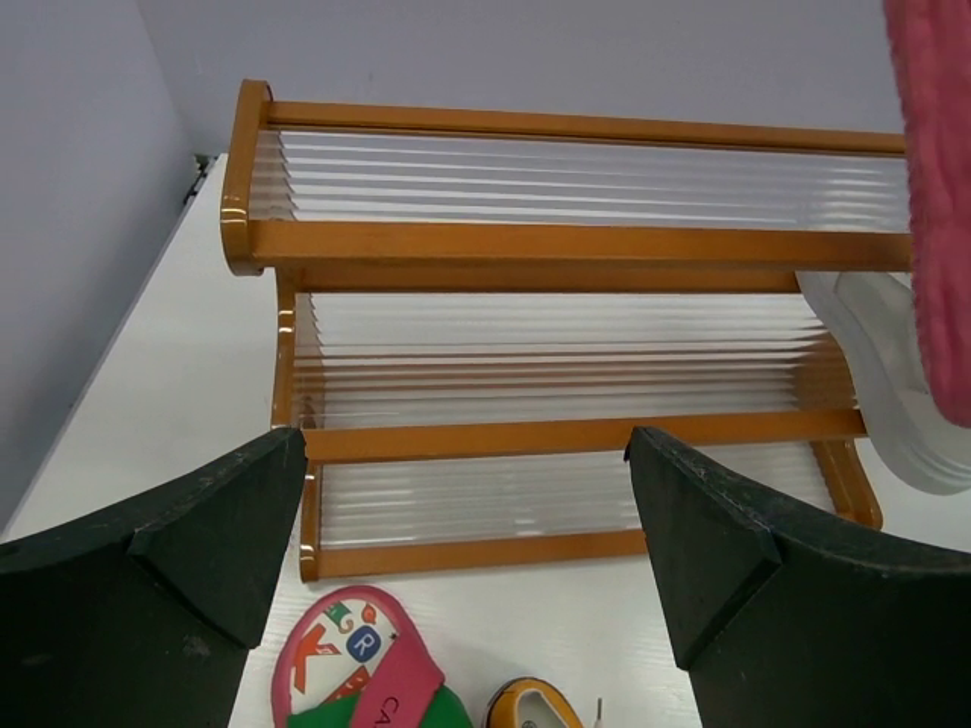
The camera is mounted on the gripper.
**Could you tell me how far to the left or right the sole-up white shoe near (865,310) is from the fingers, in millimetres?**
I'd say 263 mm right.

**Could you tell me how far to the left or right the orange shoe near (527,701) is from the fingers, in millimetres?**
I'd say 30 mm right.

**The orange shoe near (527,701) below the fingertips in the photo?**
Yes.

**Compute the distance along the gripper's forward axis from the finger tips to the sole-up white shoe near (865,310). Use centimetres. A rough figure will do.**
About 20 cm.

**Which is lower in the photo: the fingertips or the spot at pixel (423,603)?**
In the photo, the spot at pixel (423,603) appears lower than the fingertips.

